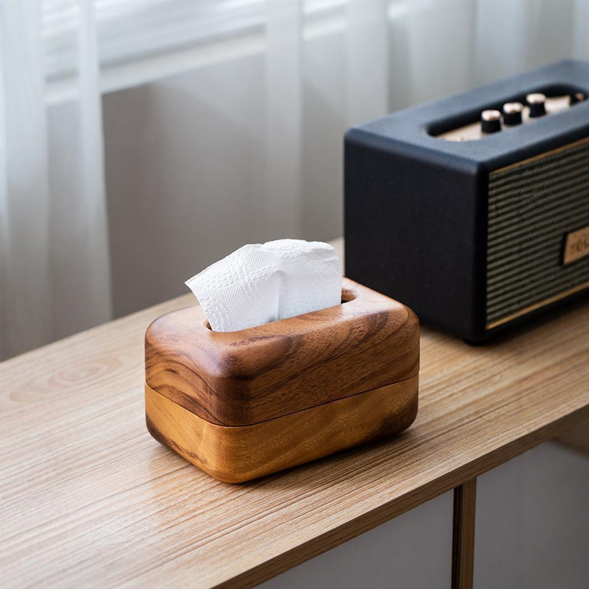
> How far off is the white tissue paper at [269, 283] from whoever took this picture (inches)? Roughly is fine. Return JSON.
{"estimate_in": 39}
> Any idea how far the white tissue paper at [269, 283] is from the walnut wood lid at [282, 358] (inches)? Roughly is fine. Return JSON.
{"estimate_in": 2}
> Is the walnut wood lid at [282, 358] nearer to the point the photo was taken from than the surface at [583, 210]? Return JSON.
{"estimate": true}
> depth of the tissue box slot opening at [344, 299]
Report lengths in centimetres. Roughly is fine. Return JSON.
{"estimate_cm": 105}
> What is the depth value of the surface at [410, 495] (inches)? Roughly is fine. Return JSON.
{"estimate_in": 39}
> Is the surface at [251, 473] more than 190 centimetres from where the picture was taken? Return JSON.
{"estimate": false}
